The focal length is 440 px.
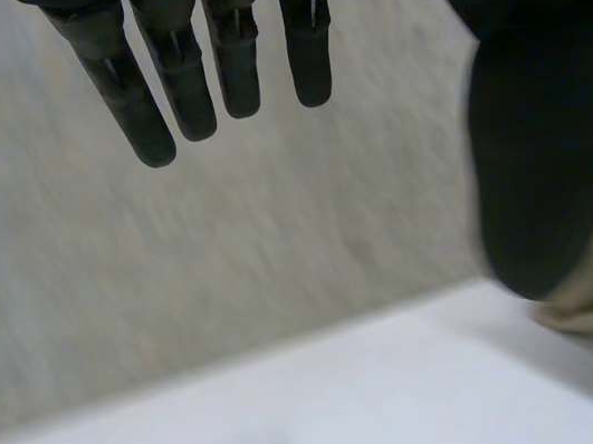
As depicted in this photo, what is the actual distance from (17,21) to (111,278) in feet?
1.115

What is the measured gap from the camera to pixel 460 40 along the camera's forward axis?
67.9cm

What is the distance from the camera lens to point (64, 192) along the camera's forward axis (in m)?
0.573

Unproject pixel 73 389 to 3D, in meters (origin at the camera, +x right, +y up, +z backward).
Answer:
(-0.295, -0.223, -0.581)

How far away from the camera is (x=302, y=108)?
0.631 m

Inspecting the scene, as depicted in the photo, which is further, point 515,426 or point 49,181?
point 49,181

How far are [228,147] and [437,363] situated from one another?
1.260 ft

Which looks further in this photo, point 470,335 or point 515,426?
point 470,335

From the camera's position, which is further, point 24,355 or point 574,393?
point 24,355

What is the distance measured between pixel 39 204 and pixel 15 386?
0.777 ft

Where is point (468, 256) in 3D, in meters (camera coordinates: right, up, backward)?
(0.276, -0.055, -0.692)

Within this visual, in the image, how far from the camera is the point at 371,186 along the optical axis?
0.656 meters

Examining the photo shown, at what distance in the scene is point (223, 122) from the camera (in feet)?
2.003

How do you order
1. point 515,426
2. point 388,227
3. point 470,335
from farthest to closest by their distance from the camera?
point 388,227 → point 470,335 → point 515,426

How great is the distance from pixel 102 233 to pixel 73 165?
0.094 metres

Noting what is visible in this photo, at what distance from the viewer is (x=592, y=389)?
13.19 inches

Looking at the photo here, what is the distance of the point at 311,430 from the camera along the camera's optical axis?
39.2 centimetres

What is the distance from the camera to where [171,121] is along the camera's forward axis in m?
0.596

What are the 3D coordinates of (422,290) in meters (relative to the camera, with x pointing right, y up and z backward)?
(0.198, -0.108, -0.679)

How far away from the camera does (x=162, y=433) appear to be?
456mm

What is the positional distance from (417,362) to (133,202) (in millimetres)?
409

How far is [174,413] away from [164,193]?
0.278 m

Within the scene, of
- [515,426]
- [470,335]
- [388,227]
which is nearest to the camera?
[515,426]
